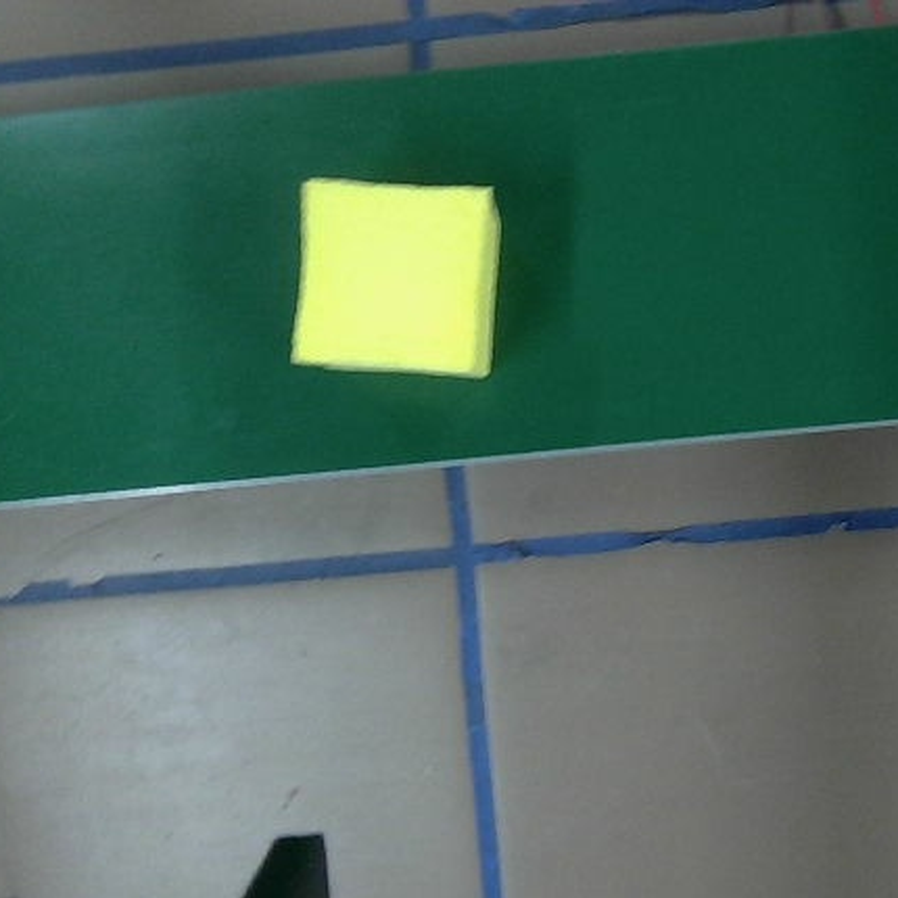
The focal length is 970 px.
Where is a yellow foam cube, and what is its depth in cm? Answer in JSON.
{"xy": [399, 270], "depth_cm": 36.4}
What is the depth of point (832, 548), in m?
0.48
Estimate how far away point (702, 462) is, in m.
0.47
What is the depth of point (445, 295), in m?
0.36
